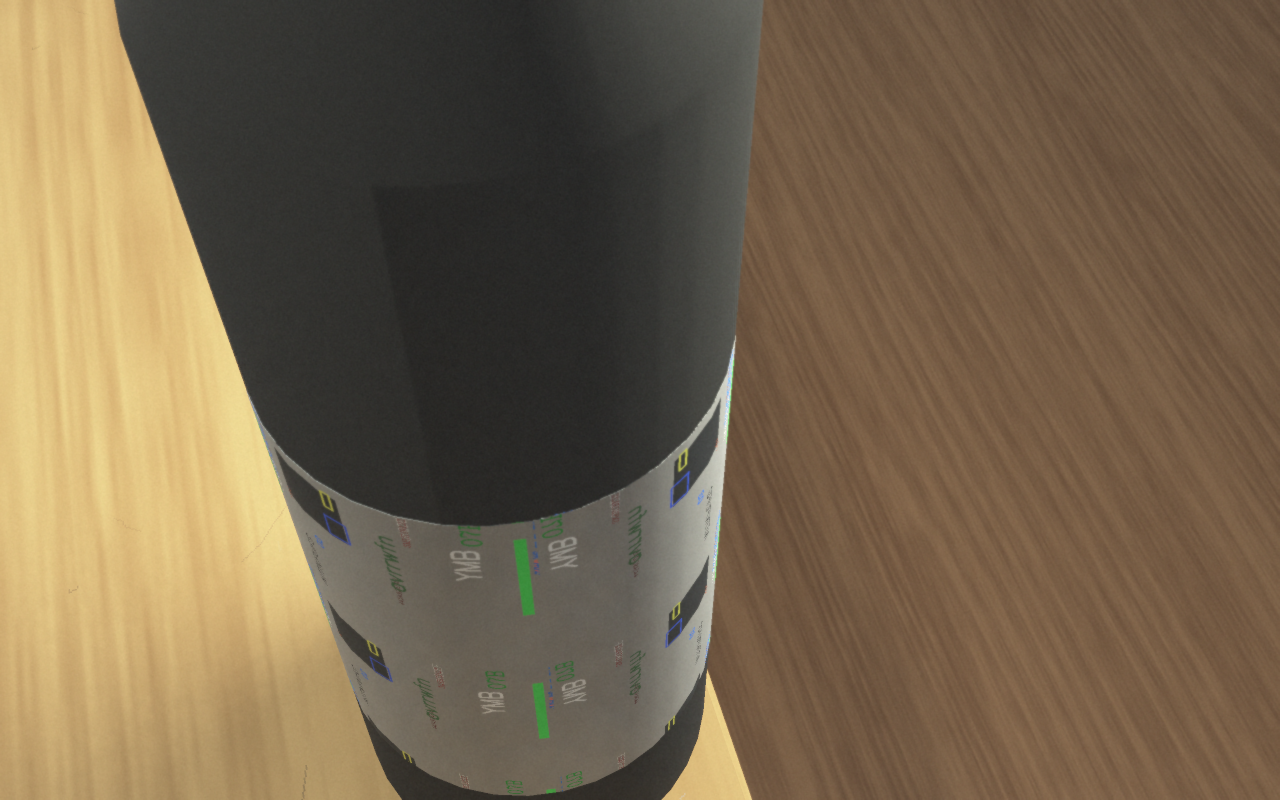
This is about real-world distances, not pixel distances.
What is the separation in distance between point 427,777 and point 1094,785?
39.62 inches

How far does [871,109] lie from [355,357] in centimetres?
155.8

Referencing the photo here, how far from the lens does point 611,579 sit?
0.868ft

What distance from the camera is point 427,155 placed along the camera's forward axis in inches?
6.88

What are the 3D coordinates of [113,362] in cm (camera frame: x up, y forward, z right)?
(1.1, 45.4, -16.1)

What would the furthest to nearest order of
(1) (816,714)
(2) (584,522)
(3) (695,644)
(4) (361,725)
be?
(1) (816,714), (4) (361,725), (3) (695,644), (2) (584,522)

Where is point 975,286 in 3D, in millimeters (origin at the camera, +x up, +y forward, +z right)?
(118, 1541, 349)

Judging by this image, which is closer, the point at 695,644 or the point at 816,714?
the point at 695,644

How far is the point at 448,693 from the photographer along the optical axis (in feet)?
0.958

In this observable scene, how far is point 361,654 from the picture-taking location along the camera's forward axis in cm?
30.1

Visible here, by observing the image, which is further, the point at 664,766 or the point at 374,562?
the point at 664,766

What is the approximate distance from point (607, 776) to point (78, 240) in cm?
26.8

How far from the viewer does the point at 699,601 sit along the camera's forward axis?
12.18 inches

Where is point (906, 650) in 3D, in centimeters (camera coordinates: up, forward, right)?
(-21.8, 129.4, 23.2)

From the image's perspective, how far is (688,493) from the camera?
264 millimetres

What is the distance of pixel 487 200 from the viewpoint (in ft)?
0.590

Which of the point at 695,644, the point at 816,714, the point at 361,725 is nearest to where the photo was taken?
the point at 695,644

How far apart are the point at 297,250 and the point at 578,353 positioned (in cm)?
4.2

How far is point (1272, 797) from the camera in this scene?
121.5cm

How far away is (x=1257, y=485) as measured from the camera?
139.6cm

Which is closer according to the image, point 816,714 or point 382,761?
point 382,761

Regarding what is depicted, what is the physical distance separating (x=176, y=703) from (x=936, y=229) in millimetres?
1305

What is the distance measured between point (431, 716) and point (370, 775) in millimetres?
82
